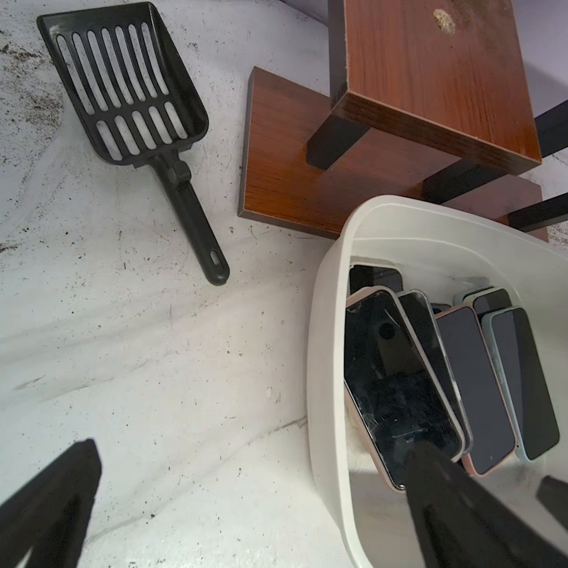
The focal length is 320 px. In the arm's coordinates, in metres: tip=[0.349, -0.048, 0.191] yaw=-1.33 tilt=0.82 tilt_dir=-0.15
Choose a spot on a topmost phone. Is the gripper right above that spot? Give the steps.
Topmost phone: pixel (394, 379)
Going straight down, the gripper lands at: (175, 408)
Gap right in the picture ≈ 0.198 m
Gap up in the picture ≈ 0.019 m
Picture right, in the arm's axes = (cos(yaw), sin(yaw)) = (cos(-1.33), sin(-1.33)) = (0.238, -0.971)
Picture up, in the arm's axes = (-sin(yaw), cos(yaw)) = (0.971, 0.238)
Move = gap right × picture right + gap up × picture up = 0.198 × (0.238, -0.971) + 0.019 × (0.971, 0.238) = (0.066, -0.188) m
New position = tip + move = (0.349, -0.048) + (0.066, -0.188) = (0.415, -0.236) m
Length of the move = √(0.066² + (-0.188)²) = 0.199 m
Lined up (within 0.02 m)? 0.199 ≥ 0.02, so no
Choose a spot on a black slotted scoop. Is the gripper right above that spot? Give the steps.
Black slotted scoop: pixel (129, 83)
Going straight down, the gripper lands at: (175, 408)
Gap right in the picture ≈ -0.058 m
Gap up in the picture ≈ 0.253 m
Picture right, in the arm's axes = (cos(yaw), sin(yaw)) = (cos(-1.33), sin(-1.33)) = (0.238, -0.971)
Picture up, in the arm's axes = (-sin(yaw), cos(yaw)) = (0.971, 0.238)
Move = gap right × picture right + gap up × picture up = -0.058 × (0.238, -0.971) + 0.253 × (0.971, 0.238) = (0.232, 0.117) m
New position = tip + move = (0.349, -0.048) + (0.232, 0.117) = (0.581, 0.069) m
Length of the move = √(0.232² + 0.117²) = 0.260 m
Lined up (within 0.02 m)? 0.260 ≥ 0.02, so no
